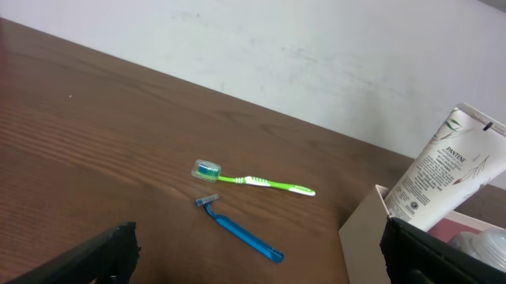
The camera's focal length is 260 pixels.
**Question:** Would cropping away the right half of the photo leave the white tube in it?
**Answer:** No

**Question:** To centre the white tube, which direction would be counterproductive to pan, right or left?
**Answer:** Left

